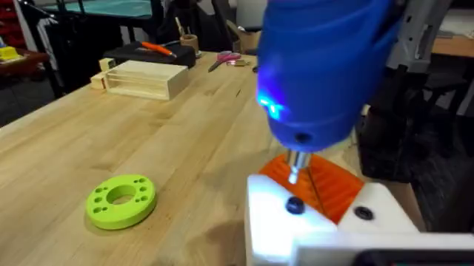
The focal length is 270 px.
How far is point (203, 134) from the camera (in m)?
0.528
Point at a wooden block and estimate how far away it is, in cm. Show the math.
Pixel: (153, 80)
Endpoints: (106, 75), (187, 84)
Span in the image = √((187 - 106)² + (84 - 75)²) = 81 px
Physical span ≈ 20.6 cm
Distance = focal length · physical span / span in the image = 270 · 20.6 / 81 = 68.7 cm
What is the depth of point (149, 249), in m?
0.316
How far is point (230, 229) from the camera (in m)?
0.339
